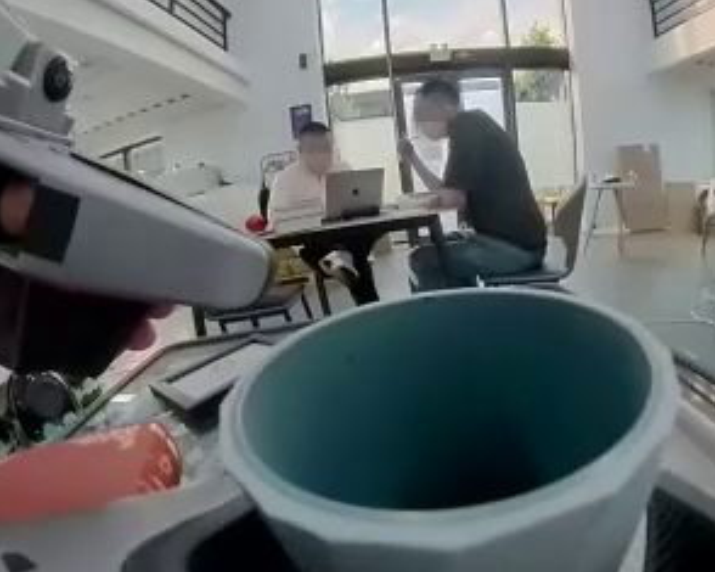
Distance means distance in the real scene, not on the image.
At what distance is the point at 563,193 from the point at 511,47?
2.257 metres

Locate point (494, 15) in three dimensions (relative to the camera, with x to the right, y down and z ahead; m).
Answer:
(1.694, -3.882, 4.278)

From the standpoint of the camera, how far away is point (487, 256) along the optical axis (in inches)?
55.93

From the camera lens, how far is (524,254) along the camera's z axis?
55.11 inches

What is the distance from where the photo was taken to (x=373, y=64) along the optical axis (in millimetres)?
4747

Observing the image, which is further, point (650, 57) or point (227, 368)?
point (650, 57)

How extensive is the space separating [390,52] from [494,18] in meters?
1.573

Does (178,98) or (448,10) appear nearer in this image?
(448,10)

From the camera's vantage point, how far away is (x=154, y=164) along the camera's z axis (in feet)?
18.104

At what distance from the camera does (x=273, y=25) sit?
4661 mm

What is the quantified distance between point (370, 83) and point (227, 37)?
2.157m

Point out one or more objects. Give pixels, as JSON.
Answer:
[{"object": "teal cup", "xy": [443, 417]}]

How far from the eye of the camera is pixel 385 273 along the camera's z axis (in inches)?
142.33

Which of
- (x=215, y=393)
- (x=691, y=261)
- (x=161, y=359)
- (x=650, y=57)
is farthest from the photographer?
(x=650, y=57)

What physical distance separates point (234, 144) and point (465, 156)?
14.888ft

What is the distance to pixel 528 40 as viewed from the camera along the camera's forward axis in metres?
4.258

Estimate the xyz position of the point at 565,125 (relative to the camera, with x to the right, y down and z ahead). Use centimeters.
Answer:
(284.6, -238.1, 442.7)

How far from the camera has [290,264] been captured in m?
3.878
